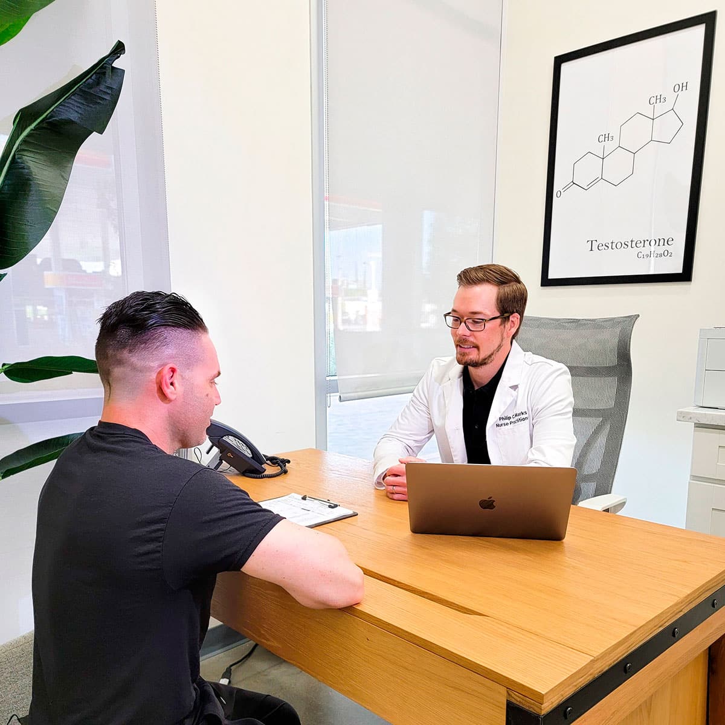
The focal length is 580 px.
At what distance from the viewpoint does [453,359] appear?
208 centimetres

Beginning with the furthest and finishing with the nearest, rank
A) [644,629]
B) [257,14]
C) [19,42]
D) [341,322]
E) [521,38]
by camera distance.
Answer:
[521,38]
[341,322]
[257,14]
[19,42]
[644,629]

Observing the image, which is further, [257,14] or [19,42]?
[257,14]

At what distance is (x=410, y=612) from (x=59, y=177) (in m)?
1.35

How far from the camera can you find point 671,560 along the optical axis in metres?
1.13

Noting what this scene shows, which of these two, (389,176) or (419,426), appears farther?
(389,176)

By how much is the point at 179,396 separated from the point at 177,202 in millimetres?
1403

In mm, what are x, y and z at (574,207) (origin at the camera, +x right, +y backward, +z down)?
(1152, -3141, -841)

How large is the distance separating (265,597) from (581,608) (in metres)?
0.59

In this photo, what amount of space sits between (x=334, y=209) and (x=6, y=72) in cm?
138

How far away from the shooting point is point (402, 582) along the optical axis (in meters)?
1.03

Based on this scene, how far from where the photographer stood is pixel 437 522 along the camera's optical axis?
1.24 metres

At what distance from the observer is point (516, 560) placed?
1.12m

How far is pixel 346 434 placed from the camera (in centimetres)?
295

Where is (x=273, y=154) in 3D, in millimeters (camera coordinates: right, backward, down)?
(-381, -2494, -897)

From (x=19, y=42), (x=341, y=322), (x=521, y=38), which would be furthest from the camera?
(x=521, y=38)

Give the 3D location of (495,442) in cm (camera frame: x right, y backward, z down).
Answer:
(42, -182, 25)

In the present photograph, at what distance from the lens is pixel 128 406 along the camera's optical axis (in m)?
0.99

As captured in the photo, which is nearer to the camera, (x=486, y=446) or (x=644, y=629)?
(x=644, y=629)

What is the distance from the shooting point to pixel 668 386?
284cm

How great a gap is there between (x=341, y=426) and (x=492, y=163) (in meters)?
1.86

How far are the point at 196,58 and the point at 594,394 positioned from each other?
195 cm

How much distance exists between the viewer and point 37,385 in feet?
6.20
